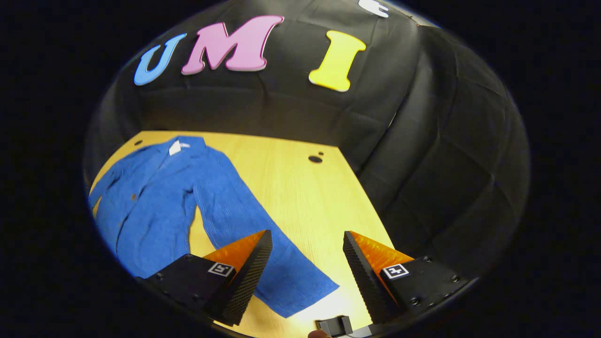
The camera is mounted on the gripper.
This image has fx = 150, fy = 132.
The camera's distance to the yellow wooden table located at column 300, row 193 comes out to 37.2 cm.
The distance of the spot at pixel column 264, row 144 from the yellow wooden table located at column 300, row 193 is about 30.6 cm.
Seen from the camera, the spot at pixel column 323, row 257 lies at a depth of 23.0 cm.
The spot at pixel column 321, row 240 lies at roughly 26.4 cm from the camera.
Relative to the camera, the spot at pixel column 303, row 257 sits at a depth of 22.2 cm.
